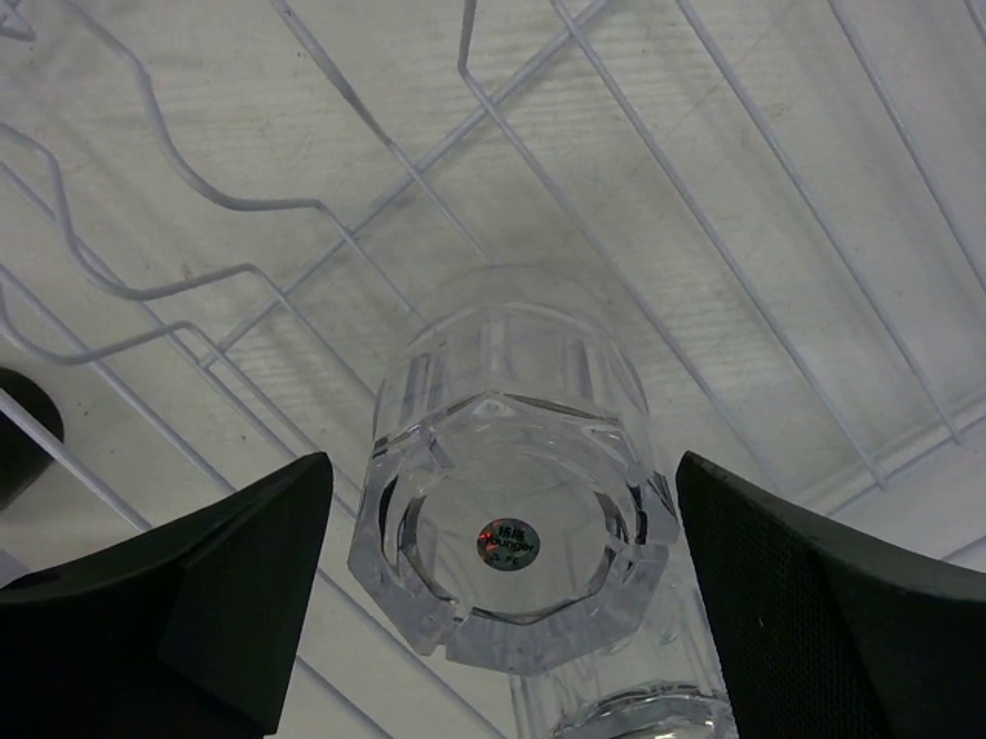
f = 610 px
How far should I advance the hand so its fingertips are level with the dish rack near 764,196? Reply in plain English.
Answer: The dish rack near 764,196: 3.7 inches.
Does the direction the gripper faces take it within 2 inches of the dish rack near 764,196?
Answer: nope
